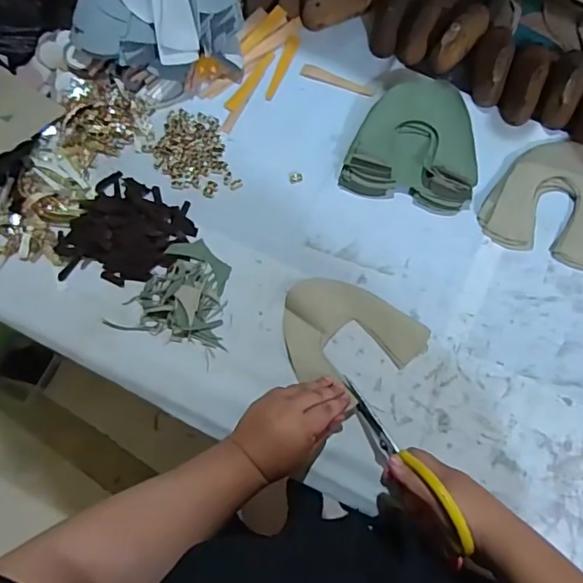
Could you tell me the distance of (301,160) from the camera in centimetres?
70.3

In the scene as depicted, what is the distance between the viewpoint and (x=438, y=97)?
0.691 m

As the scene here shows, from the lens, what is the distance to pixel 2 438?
1.374 meters

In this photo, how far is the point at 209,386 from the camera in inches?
23.69

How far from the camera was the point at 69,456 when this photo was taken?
1379 mm

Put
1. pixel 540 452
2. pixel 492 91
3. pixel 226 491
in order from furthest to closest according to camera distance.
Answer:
1. pixel 492 91
2. pixel 540 452
3. pixel 226 491

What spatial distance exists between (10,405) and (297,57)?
1.175 metres

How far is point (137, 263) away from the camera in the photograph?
2.145 ft

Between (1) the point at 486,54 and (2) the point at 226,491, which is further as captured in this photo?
(1) the point at 486,54

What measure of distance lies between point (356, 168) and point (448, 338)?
0.251 m

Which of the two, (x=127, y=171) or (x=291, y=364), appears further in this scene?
(x=127, y=171)

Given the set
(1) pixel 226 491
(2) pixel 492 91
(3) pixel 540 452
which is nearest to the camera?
(1) pixel 226 491

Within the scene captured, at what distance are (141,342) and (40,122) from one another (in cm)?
35.9

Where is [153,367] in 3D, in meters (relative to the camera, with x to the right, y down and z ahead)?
(-0.165, 0.090, 0.606)

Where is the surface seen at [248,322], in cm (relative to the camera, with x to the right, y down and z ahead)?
(-5.3, 3.9, 63.4)

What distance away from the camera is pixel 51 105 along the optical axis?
0.721 metres

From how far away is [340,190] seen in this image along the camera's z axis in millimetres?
687

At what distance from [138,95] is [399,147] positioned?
1.260ft

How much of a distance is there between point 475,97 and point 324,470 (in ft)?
1.805

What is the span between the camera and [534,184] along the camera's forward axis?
2.180ft

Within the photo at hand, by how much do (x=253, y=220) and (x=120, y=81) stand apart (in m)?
0.294

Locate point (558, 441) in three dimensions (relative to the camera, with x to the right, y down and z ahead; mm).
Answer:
(308, 172, 584)
